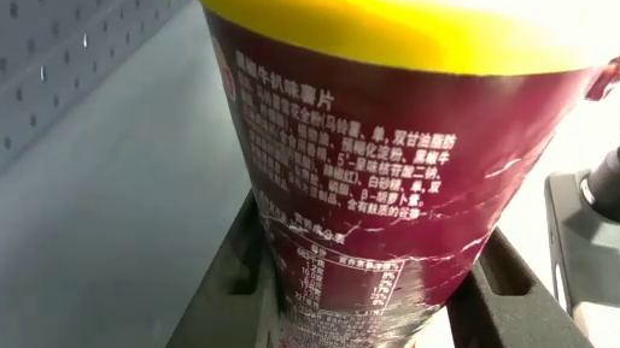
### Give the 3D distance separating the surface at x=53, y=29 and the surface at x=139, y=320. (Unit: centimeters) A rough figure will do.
23 centimeters

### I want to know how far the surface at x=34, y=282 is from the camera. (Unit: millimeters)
237 millimeters

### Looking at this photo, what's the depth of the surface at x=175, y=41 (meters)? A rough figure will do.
0.43 meters

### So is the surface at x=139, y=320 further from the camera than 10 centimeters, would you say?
yes

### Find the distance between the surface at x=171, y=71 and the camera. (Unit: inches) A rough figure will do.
15 inches

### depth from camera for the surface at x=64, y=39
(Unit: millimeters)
322 millimeters

